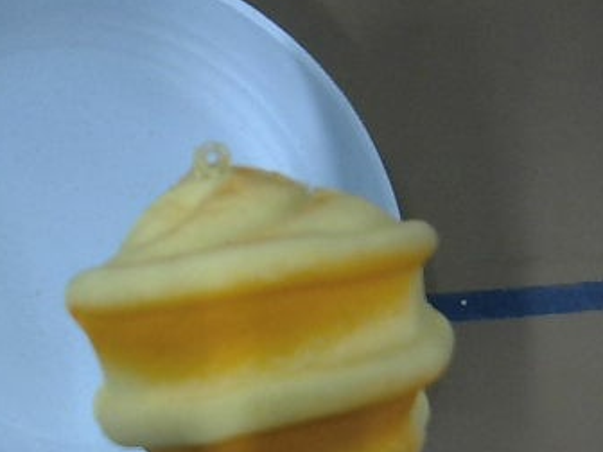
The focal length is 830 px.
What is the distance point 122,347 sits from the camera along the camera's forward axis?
0.433 feet

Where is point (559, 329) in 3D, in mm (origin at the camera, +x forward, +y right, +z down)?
(278, 82, 33)

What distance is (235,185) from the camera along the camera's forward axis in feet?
0.48

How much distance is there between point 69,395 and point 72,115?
0.09 m

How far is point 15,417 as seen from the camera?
0.27 m

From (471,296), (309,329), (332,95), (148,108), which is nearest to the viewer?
(309,329)

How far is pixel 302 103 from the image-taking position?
9.40 inches

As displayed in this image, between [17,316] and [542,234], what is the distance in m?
0.17

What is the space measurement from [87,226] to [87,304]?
13.2 centimetres

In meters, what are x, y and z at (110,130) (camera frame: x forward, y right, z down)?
(0.253, -0.059, -0.030)

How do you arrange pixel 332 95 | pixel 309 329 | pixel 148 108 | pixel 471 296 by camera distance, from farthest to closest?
pixel 471 296 → pixel 148 108 → pixel 332 95 → pixel 309 329

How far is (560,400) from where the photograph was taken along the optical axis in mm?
283

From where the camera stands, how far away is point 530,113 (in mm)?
262

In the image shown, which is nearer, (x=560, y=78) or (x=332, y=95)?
(x=332, y=95)

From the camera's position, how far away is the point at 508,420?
284 millimetres

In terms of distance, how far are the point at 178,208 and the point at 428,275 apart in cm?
14.1

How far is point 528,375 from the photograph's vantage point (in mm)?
281

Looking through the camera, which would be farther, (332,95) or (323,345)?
(332,95)

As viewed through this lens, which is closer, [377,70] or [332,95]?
[332,95]

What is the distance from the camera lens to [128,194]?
10.14 inches

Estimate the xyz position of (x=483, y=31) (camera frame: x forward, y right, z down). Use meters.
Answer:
(0.256, 0.054, -0.058)

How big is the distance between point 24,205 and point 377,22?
0.12 m

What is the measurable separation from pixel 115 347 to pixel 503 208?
0.544 feet
